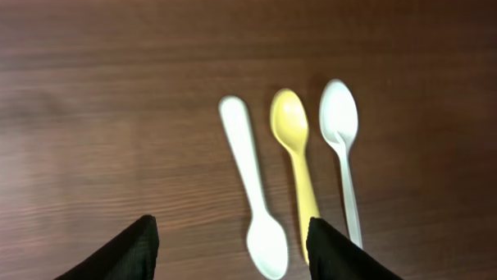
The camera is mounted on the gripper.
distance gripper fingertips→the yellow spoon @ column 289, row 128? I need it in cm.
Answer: 15.5 centimetres
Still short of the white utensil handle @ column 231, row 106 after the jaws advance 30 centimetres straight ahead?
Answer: no
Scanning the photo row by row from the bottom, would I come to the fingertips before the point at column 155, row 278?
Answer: no
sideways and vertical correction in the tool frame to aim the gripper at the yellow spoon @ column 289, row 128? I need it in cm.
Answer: right 5.0 centimetres, then down 2.5 centimetres
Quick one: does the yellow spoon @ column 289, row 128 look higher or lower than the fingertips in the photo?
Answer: higher
